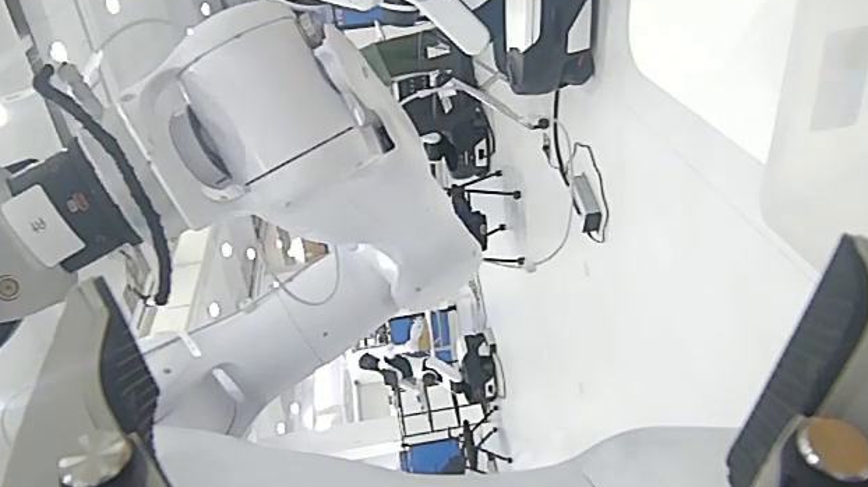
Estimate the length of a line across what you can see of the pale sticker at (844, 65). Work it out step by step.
Actual size ≈ 5.7 cm
Endpoints: (832, 128), (852, 28)
Size in pixels = √((852 - 832)² + (128 - 28)²) = 102 px
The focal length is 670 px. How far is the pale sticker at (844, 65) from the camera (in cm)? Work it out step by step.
Distance from the camera = focal length · actual size / size in pixels = 670 · 5.7 / 102 = 37.4 cm
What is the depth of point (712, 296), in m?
1.90
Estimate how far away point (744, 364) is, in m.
1.79
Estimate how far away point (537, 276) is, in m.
3.31
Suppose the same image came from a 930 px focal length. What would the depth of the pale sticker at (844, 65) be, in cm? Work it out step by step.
Distance from the camera = focal length · actual size / size in pixels = 930 · 5.7 / 102 = 52.0 cm
